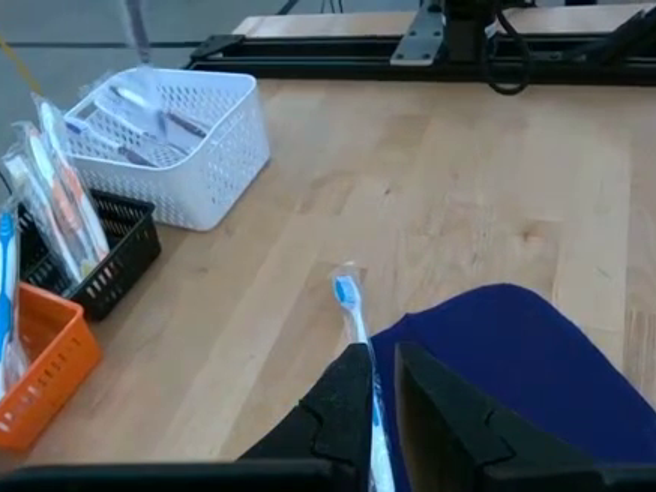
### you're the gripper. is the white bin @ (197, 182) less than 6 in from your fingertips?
No.

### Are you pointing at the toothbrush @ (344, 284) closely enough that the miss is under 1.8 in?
No.

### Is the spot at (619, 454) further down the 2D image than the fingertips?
Yes.

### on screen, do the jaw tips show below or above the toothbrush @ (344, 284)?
In the camera image, the jaw tips are below the toothbrush @ (344, 284).

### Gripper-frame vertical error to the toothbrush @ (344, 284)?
For the arm to point straight at the toothbrush @ (344, 284), its up/down shift in the gripper's frame is 3.3 in down.

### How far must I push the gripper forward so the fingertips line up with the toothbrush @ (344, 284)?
The along-axis distance from the fingertips to the toothbrush @ (344, 284) works out to 10.5 in.

